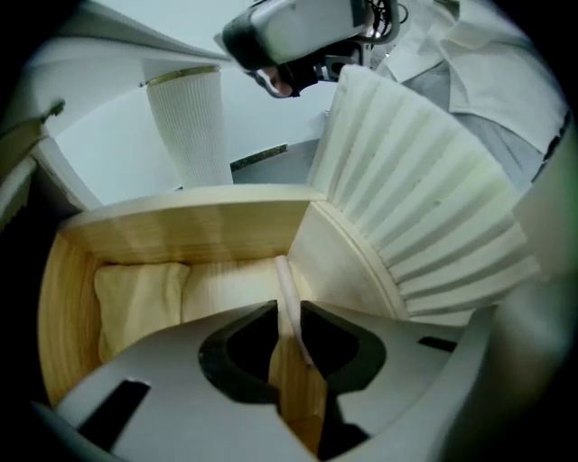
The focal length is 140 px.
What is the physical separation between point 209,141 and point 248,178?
0.565m

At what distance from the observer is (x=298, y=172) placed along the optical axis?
41.79 inches

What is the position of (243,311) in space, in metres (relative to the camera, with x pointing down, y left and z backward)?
(0.052, 0.029, -0.079)

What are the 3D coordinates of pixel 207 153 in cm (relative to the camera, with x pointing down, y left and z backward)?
(-33.5, 34.7, -48.4)

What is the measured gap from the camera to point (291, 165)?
109.0cm

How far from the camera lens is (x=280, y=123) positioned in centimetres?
87.6

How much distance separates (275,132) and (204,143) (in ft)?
2.266

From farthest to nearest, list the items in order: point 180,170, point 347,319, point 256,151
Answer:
point 256,151 > point 180,170 > point 347,319

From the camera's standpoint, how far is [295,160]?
1112mm

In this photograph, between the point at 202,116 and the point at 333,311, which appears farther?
the point at 202,116

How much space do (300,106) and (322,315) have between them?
121.0cm

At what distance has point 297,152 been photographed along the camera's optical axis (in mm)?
1141

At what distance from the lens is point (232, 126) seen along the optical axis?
772 mm

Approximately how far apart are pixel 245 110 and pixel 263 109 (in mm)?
124

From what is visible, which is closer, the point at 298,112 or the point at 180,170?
the point at 180,170

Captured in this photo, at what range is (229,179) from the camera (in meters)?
0.713

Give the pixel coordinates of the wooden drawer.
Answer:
(189, 226)

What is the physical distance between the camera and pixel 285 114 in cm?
81.9

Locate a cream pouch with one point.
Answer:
[135, 298]
